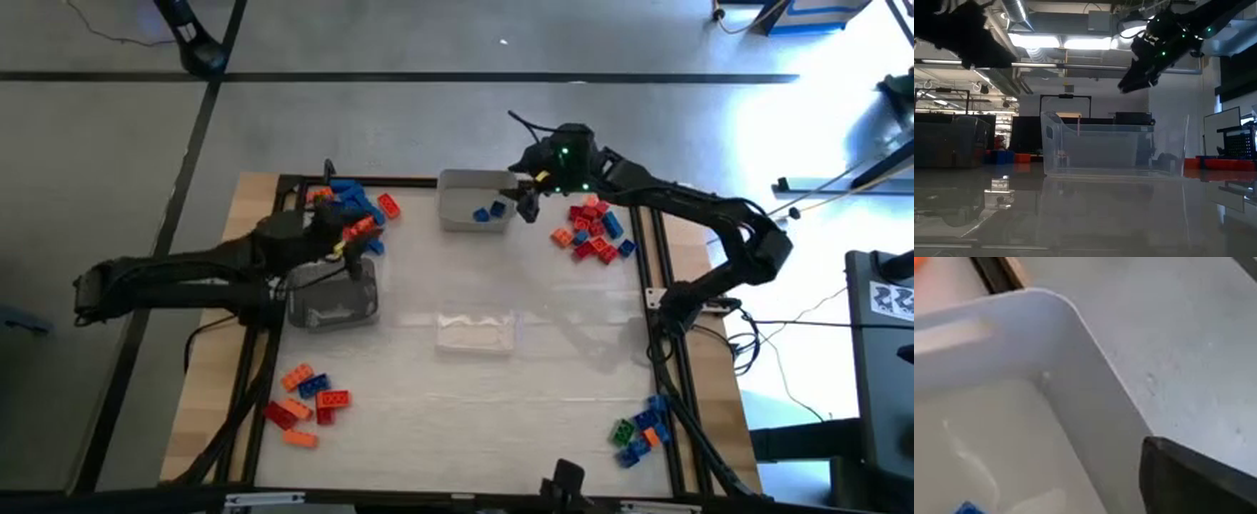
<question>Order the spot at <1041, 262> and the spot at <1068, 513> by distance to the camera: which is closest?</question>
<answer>spot at <1068, 513></answer>
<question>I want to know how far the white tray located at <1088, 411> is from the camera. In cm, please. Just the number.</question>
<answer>32</answer>
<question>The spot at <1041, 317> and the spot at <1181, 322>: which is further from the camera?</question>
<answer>spot at <1181, 322></answer>
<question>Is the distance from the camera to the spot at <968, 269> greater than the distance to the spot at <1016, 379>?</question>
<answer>Yes</answer>
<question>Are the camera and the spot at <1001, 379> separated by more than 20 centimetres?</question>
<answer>Yes</answer>
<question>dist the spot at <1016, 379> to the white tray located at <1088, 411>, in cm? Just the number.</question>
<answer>6</answer>
